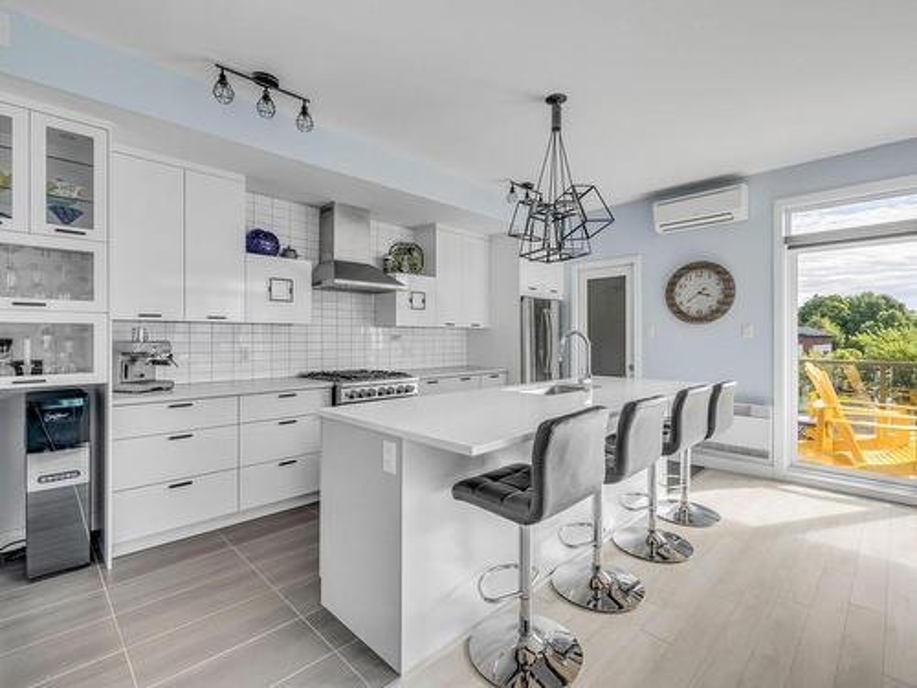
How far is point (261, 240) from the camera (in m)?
3.50
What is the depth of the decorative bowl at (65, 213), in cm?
237.7
